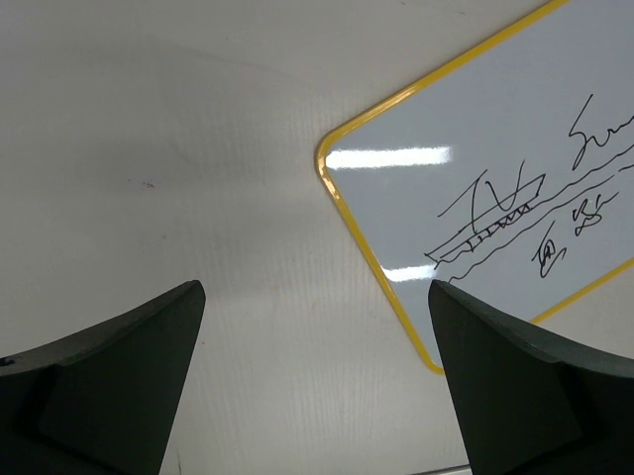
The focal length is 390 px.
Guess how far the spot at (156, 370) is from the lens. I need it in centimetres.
10.8 cm.
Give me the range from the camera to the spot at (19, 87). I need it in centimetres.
21.5 cm.
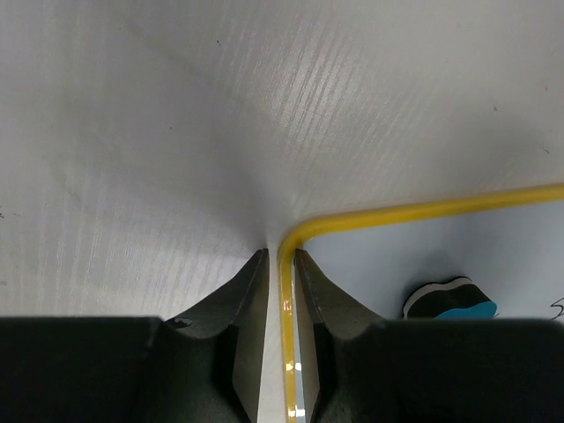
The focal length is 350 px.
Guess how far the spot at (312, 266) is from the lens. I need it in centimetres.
12.0 cm.
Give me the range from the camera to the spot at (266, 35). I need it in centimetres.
10.6 cm.
